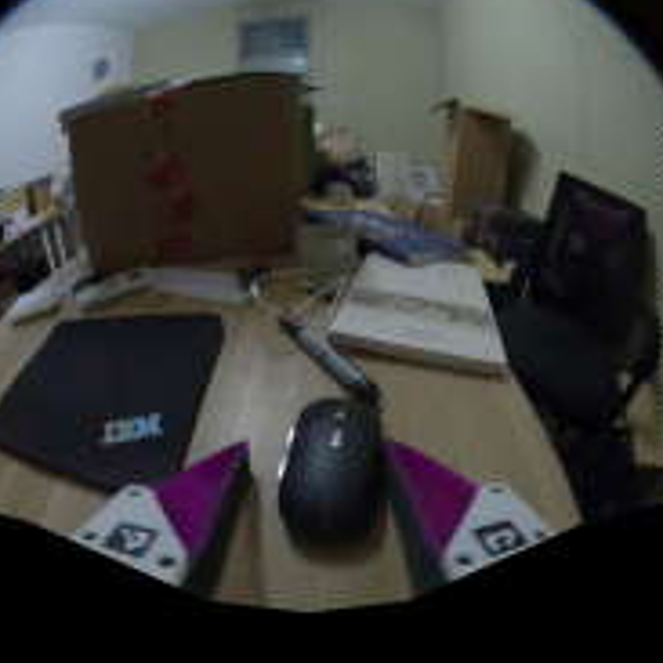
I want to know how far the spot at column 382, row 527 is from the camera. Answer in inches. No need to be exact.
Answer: 6in
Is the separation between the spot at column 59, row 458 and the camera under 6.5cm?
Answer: nope
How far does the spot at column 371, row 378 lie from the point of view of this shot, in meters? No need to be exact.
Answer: 0.27m
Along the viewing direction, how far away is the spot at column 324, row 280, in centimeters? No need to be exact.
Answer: 43cm
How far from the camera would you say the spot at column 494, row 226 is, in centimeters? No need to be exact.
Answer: 141cm
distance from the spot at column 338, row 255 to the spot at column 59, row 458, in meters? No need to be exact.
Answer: 0.41m
